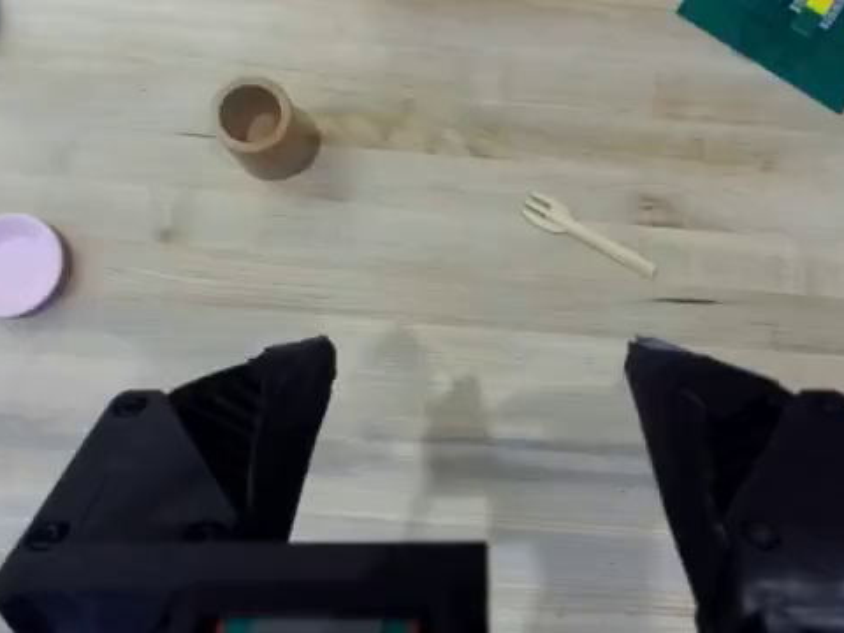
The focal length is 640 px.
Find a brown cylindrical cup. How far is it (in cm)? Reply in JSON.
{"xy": [264, 129], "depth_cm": 48.6}
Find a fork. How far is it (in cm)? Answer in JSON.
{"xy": [586, 236], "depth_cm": 50.0}
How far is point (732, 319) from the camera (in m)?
0.499
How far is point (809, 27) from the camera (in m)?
0.471
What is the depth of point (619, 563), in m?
0.466
